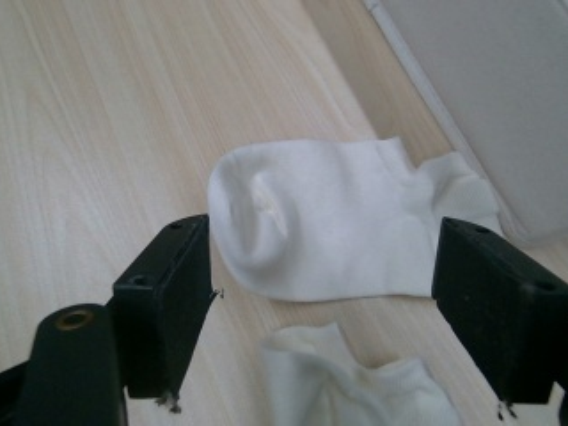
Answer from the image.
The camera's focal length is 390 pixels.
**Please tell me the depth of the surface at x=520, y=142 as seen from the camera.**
In camera coordinates, the surface at x=520, y=142 has a depth of 16.9cm.

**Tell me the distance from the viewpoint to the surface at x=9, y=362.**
The camera is separated from the surface at x=9, y=362 by 18.3cm.

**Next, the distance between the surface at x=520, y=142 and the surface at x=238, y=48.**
From the surface at x=520, y=142 to the surface at x=238, y=48 it is 16.3cm.

